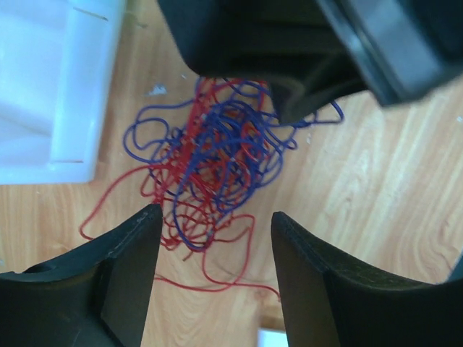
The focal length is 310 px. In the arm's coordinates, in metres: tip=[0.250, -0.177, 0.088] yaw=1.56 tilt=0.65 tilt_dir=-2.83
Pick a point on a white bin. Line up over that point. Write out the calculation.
White bin: at (10, 58)
Going straight down, the gripper lands at: (239, 181)
Error right in the image ~ -0.177 m
Error up in the image ~ 0.079 m
Image right, in the arm's axes = (cos(yaw), sin(yaw)) = (cos(1.56), sin(1.56)) = (0.011, 1.000)
Image up, in the arm's axes = (-sin(yaw), cos(yaw)) = (-1.000, 0.011)
Move = error right * image right + error up * image up = -0.177 * (0.011, 1.000) + 0.079 * (-1.000, 0.011) = (-0.081, -0.176) m
Goal = tip + move = (0.250, -0.177) + (-0.081, -0.176) = (0.169, -0.353) m
Length of the move = sqrt((-0.081)**2 + (-0.176)**2) = 0.194 m
Lined up already (within 0.02 m)? 0.194 >= 0.02, so no
